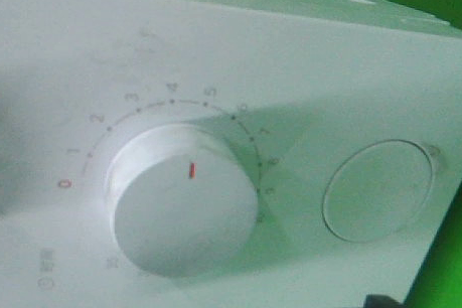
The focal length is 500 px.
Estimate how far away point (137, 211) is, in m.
0.12
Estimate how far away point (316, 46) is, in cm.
12.3
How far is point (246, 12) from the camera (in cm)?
11.6
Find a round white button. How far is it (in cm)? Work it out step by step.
Position in the image: (377, 190)
Edge pixels: (337, 235), (418, 146)
Size in the image = √((418 − 337)² + (235 − 146)²) = 120 px
Physical size ≈ 3.4 cm
Distance = focal length × physical size ÷ size in the image = 500 × 3.4 ÷ 120 = 14.2 cm
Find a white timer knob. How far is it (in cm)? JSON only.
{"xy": [182, 199], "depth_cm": 11.9}
